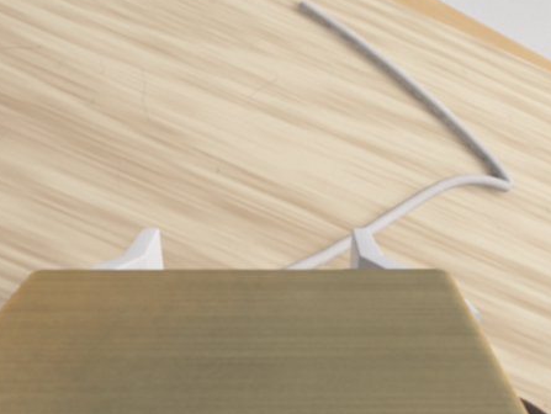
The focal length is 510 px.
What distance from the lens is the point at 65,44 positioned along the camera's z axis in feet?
0.83

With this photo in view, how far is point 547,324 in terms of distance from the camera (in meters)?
0.25

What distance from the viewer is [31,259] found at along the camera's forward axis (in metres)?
0.21

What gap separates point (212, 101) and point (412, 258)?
125mm

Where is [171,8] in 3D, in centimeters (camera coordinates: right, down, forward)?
(-5.6, -10.7, 27.6)

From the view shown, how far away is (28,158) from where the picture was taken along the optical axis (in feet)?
0.75

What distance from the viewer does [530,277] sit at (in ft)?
0.83

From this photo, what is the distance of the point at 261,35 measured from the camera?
11.05 inches

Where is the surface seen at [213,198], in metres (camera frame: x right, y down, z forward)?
(-0.028, -0.004, 0.237)

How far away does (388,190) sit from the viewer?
258 mm

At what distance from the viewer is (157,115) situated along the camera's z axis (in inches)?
9.79

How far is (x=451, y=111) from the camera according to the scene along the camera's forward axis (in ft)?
0.94

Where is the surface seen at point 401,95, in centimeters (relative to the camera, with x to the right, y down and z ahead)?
(7.0, -6.2, 28.4)
